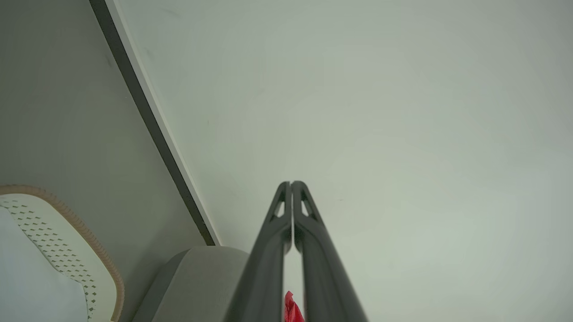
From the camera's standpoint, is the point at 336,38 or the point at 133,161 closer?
the point at 336,38

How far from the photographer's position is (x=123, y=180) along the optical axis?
58.4 cm

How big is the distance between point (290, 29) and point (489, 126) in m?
0.616

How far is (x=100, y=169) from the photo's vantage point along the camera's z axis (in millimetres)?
519

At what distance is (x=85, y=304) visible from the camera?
0.379 metres

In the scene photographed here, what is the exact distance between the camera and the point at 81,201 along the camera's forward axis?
0.469 m

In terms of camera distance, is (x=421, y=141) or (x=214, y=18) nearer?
(x=214, y=18)

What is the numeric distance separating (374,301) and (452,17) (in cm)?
130.9

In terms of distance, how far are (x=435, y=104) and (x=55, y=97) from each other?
896 mm

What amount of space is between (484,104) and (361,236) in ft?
1.995

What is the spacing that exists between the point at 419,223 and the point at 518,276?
2.326 feet

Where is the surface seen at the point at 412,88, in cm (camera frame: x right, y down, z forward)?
(33.2, -21.7, 56.8)

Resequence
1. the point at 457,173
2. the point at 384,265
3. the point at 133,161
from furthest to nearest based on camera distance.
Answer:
the point at 384,265 > the point at 457,173 > the point at 133,161

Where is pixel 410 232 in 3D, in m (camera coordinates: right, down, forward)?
(0.501, 0.249, 0.874)

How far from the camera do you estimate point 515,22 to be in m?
0.463

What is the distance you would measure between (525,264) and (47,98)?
1.769 metres

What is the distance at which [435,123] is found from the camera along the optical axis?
2.017 feet

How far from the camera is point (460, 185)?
0.725 meters

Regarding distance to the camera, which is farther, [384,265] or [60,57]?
[384,265]

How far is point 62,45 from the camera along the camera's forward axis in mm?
436

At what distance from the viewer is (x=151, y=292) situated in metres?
0.590

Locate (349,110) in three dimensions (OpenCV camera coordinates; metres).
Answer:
(0.177, -0.171, 0.613)

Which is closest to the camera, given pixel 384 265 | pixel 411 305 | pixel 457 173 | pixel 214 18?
pixel 214 18
